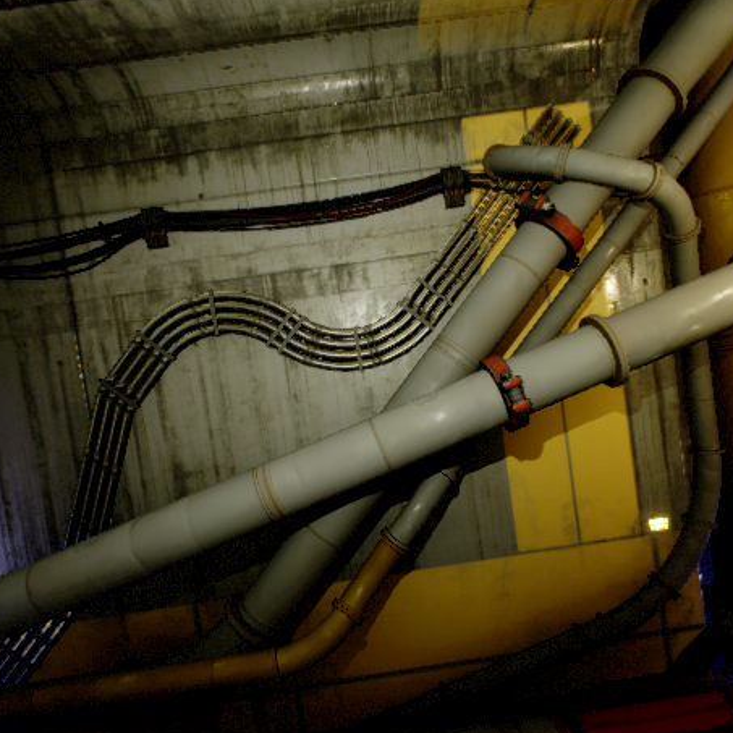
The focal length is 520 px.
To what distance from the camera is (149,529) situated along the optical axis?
4115 mm

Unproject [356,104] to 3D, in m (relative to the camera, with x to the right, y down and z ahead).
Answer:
(-0.09, -2.61, 5.41)

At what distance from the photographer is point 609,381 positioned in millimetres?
4308

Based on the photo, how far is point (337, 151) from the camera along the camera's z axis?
5.40 m

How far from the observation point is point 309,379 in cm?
532

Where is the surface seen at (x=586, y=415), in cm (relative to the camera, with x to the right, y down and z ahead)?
(228, 51, 525)

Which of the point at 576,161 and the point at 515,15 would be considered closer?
the point at 576,161

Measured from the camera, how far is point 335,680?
5.20m

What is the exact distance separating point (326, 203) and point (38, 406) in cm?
355

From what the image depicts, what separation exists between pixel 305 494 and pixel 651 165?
4033 millimetres

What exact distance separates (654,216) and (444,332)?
2.63 m

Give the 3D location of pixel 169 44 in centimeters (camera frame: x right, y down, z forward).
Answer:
(-173, -282, 489)

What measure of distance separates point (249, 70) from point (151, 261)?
207cm

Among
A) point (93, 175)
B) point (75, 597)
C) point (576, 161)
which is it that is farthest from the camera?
point (93, 175)

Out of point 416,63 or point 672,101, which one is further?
point 416,63

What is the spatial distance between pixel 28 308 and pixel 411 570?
4.70 meters

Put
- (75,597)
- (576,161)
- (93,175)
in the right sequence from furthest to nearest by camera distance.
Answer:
(93,175)
(576,161)
(75,597)

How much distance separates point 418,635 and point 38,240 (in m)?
5.54

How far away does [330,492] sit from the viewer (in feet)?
13.5

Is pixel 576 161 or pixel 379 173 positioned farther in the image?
pixel 379 173

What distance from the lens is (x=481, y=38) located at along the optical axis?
205 inches

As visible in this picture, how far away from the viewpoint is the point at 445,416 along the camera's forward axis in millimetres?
4067

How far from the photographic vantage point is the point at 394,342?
523 cm
